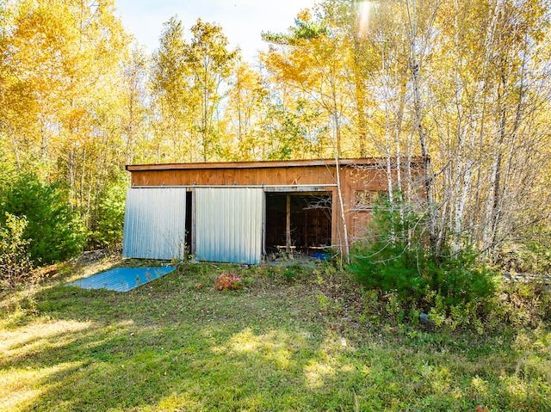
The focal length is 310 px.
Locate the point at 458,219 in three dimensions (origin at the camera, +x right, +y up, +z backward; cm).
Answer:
(255, -19, -438)

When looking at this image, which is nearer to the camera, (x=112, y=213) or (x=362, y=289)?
(x=362, y=289)

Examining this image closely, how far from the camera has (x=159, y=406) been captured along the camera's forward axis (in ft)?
8.54

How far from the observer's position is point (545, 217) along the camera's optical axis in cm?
466

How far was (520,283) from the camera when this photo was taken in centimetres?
451

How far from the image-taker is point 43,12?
8.66m

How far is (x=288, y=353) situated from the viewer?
3.57 meters

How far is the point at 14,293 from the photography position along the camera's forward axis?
5.61 meters

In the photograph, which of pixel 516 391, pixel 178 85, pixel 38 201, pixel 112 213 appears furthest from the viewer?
pixel 178 85

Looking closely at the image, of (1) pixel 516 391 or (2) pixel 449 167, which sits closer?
(1) pixel 516 391

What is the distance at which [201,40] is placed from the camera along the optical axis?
13086 mm

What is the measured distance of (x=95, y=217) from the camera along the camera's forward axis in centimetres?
1229

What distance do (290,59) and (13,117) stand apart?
9275 millimetres

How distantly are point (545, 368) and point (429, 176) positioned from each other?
249cm

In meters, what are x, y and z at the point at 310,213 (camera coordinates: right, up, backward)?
(1.37, -0.30, -12.34)

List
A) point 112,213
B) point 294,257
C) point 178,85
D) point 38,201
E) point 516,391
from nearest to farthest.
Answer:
point 516,391 < point 38,201 < point 294,257 < point 112,213 < point 178,85

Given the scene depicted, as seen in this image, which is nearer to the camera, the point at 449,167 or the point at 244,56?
the point at 449,167

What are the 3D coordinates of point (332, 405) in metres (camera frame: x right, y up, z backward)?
(0.48, -1.69, -2.66)

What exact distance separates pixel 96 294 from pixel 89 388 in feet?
11.7

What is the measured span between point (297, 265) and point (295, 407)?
4.91 meters

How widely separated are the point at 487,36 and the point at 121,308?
7.06m

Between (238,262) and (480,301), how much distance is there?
5271mm

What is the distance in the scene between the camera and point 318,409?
2.61 m
